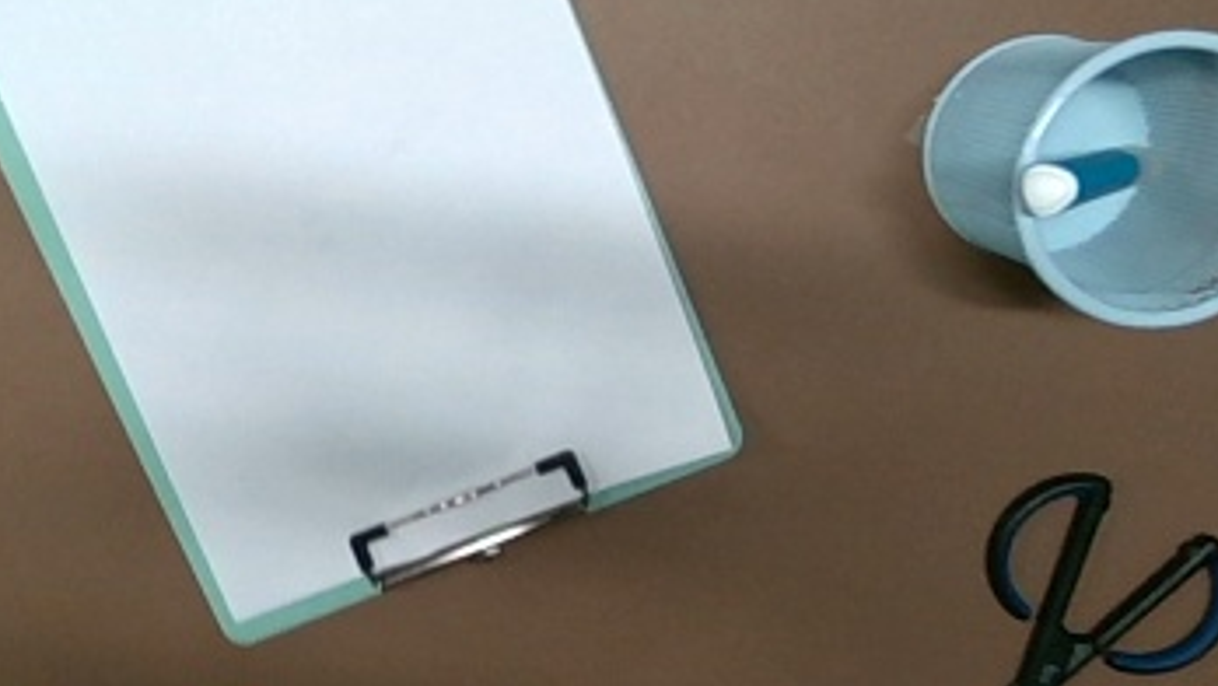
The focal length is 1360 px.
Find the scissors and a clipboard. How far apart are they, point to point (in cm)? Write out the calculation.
Scissors: at (1069, 645), depth ~ 52.7 cm
Clipboard: at (313, 162), depth ~ 51.2 cm
Offset in the image plane ~ 34.9 cm
Depth offset = 52.7 - 51.2 = 1.5 cm
Total distance = sqrt(offset in the image plane**2 + depth offset**2) = sqrt(34.9**2 + 1.5**2) = 34.9 cm
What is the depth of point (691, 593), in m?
0.537
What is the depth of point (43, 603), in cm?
55.4
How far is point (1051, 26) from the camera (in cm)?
48.8
